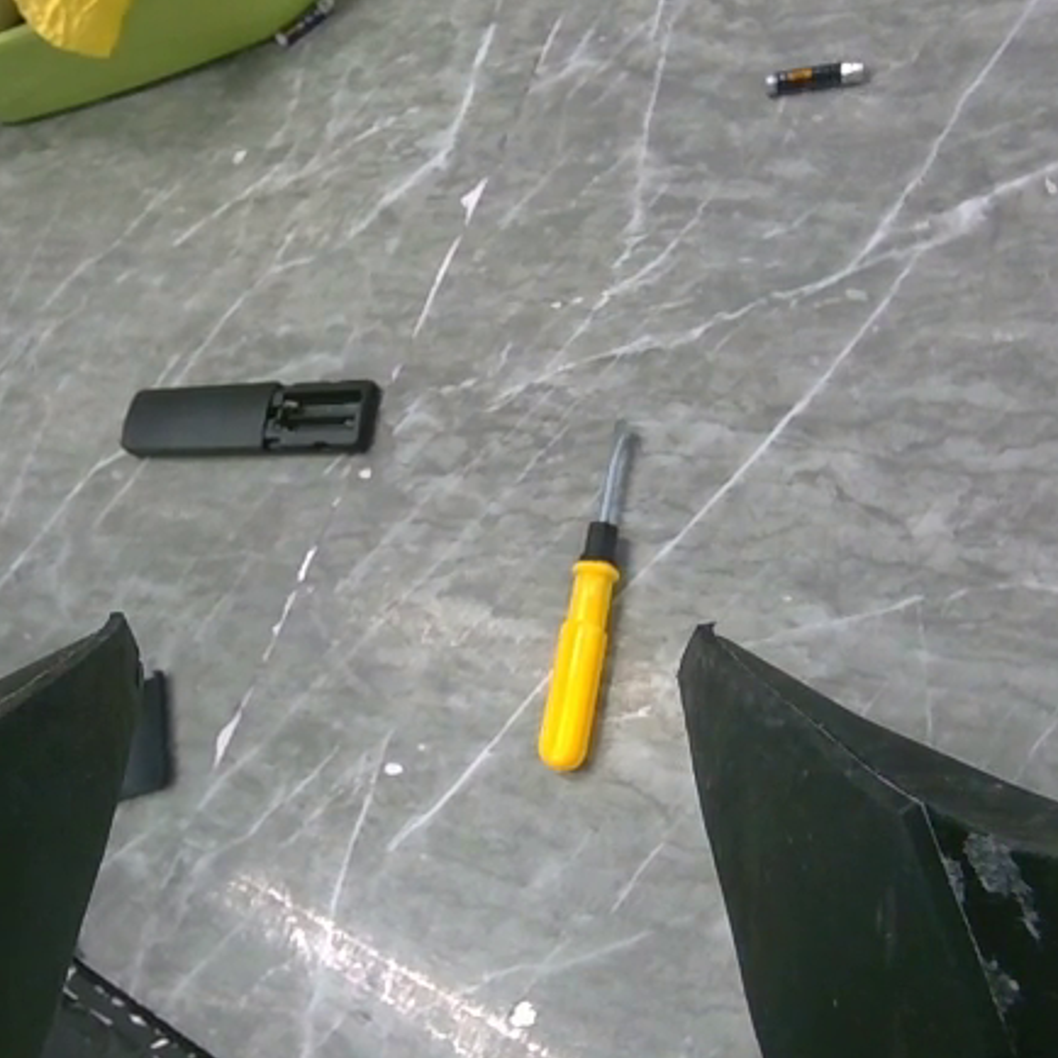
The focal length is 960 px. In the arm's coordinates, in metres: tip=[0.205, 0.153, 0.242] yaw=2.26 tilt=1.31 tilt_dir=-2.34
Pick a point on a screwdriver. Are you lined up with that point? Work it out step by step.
Screwdriver: pixel (581, 644)
Going straight down, the gripper lands at: (695, 828)
Offset right in the picture ≈ -0.034 m
Offset up in the picture ≈ 0.069 m
Picture right, in the arm's axes = (cos(yaw), sin(yaw)) = (cos(2.26), sin(2.26)) = (-0.636, 0.772)
Picture up, in the arm's axes = (-sin(yaw), cos(yaw)) = (-0.772, -0.636)
Move = offset right · picture right + offset up · picture up = -0.034 · (-0.636, 0.772) + 0.069 · (-0.772, -0.636) = (-0.032, -0.070) m
Goal = tip + move = (0.205, 0.153) + (-0.032, -0.070) = (0.173, 0.083) m
Length of the move = √((-0.032)² + (-0.070)²) = 0.077 m
Lined up (within 0.02 m)? 0.077 ≥ 0.02, so no
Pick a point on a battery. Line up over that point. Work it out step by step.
Battery: pixel (825, 76)
Going straight down, the gripper lands at: (695, 828)
Offset right in the picture ≈ 0.095 m
Offset up in the picture ≈ 0.330 m
Picture right, in the arm's axes = (cos(yaw), sin(yaw)) = (cos(2.26), sin(2.26)) = (-0.636, 0.772)
Picture up, in the arm's axes = (-sin(yaw), cos(yaw)) = (-0.772, -0.636)
Move = offset right · picture right + offset up · picture up = 0.095 · (-0.636, 0.772) + 0.330 · (-0.772, -0.636) = (-0.315, -0.137) m
Goal = tip + move = (0.205, 0.153) + (-0.315, -0.137) = (-0.110, 0.016) m
Length of the move = √((-0.315)² + (-0.137)²) = 0.344 m
Lined up before moving (within 0.02 m)? 0.344 ≥ 0.02, so no
